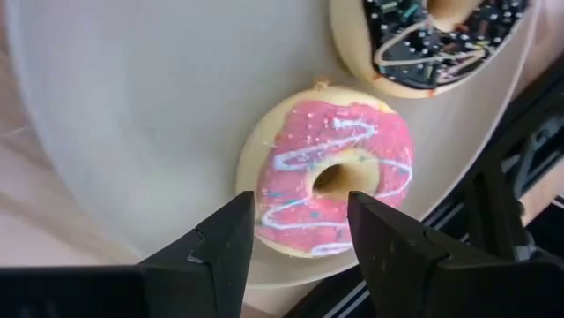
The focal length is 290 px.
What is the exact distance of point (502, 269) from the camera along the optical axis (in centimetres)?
4.3

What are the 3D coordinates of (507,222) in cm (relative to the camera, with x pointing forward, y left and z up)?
(16.2, -12.9, -3.7)

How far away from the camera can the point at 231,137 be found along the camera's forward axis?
122mm

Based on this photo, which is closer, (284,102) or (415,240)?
(415,240)

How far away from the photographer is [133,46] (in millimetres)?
92

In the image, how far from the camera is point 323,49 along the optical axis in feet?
0.394

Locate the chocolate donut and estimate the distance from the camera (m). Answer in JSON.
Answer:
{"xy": [441, 34], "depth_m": 0.109}

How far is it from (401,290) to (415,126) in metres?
0.102

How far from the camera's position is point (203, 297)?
5.3 cm

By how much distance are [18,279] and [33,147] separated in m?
0.096

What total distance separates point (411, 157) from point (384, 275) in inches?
2.62

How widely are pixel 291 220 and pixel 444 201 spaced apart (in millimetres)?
124

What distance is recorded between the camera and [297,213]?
123 mm

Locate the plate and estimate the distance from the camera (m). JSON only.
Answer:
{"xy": [132, 115], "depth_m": 0.100}

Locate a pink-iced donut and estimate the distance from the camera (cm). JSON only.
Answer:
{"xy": [335, 177], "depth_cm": 13.7}

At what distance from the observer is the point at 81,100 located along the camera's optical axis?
88 millimetres

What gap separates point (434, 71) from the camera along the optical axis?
114mm

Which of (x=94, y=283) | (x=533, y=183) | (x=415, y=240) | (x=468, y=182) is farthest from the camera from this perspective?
(x=533, y=183)

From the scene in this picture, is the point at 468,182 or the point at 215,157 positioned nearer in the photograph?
the point at 215,157

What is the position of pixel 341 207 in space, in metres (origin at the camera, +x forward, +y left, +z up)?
(0.131, -0.028, -0.022)
